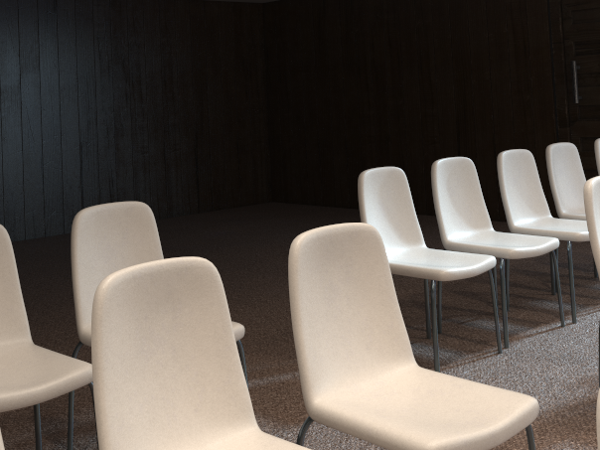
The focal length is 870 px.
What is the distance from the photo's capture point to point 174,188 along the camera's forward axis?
9.81 metres

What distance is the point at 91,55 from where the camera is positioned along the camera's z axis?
891cm

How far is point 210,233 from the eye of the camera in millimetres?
8526

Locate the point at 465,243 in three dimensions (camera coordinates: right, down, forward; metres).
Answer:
(0.86, 0.09, 4.69)

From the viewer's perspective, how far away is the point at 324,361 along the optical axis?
2518 millimetres

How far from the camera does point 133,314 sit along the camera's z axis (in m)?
2.09

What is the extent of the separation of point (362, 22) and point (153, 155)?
273 centimetres

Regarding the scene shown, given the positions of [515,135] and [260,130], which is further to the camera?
[260,130]

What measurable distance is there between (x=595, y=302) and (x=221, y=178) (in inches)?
222

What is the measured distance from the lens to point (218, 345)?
7.33 feet

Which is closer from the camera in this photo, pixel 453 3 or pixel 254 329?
pixel 254 329

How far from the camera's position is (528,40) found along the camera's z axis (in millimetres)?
8020

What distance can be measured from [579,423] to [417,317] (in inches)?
66.0

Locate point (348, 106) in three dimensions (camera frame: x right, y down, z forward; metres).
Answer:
(0.54, -1.31, 9.74)

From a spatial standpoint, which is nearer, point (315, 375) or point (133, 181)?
point (315, 375)

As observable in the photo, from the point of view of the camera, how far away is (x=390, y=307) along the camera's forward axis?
8.84 feet

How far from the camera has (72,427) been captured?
3277mm

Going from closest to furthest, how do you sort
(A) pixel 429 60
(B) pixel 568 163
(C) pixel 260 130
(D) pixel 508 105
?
1. (B) pixel 568 163
2. (D) pixel 508 105
3. (A) pixel 429 60
4. (C) pixel 260 130

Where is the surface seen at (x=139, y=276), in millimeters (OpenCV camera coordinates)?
(-377, 118, 2088)

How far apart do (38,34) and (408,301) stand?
4.99m

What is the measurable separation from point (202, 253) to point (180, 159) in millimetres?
2609

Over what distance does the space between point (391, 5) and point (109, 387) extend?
25.2 feet

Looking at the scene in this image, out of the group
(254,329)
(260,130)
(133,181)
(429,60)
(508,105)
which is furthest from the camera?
(260,130)
